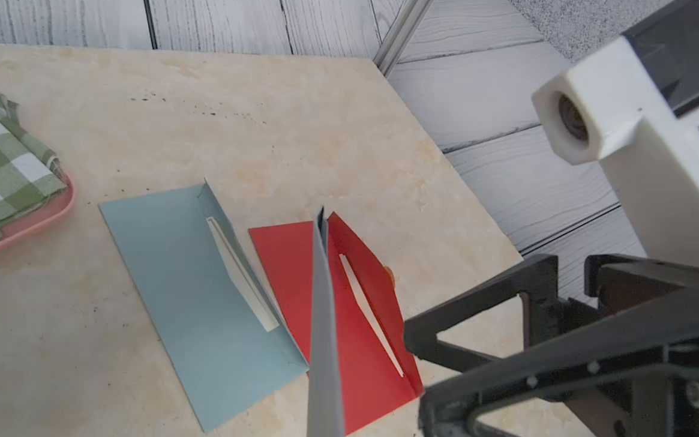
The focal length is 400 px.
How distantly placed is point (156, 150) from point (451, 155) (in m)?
0.516

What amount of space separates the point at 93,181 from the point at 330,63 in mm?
474

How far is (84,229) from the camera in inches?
13.16

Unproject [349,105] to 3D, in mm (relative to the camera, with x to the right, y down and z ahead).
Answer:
(-2, -171, 684)

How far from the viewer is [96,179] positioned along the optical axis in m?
0.367

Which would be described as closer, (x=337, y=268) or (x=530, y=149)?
(x=337, y=268)

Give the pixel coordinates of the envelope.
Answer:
(325, 338)

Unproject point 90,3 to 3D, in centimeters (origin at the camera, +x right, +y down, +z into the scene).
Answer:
(-29.6, -22.9, 45.5)

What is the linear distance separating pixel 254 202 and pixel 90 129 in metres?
0.179

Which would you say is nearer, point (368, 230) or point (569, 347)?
point (569, 347)

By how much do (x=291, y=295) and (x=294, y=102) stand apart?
12.11 inches

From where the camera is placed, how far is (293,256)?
438 mm

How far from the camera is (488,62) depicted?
2.285ft

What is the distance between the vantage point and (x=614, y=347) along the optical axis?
4.24 inches

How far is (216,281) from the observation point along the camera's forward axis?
14.65 inches

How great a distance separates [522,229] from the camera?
702 millimetres

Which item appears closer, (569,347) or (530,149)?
(569,347)

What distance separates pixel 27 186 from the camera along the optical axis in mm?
311
